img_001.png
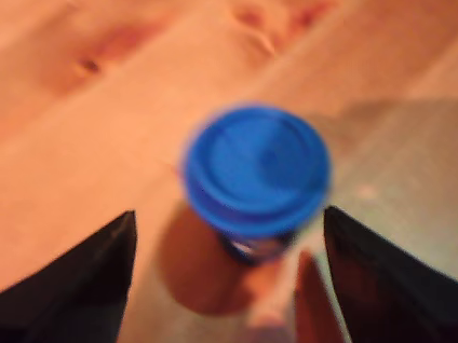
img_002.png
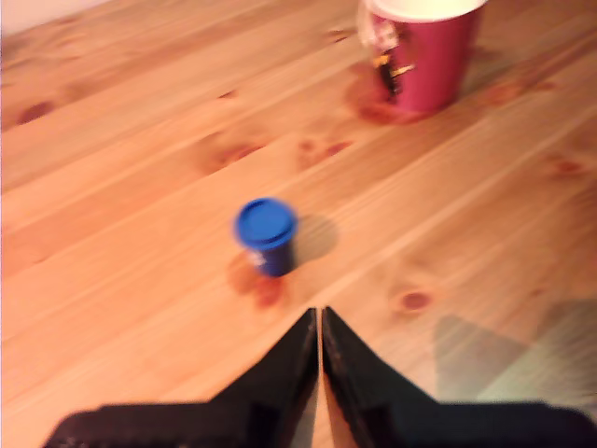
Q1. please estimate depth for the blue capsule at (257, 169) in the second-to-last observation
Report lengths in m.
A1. Its depth is about 0.115 meters.

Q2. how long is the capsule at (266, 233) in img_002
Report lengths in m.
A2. 0.048 meters.

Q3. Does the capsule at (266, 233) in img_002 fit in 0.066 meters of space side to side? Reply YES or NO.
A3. YES

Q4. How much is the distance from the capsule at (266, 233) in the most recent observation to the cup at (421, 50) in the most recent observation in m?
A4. Roughly 0.186 meters.

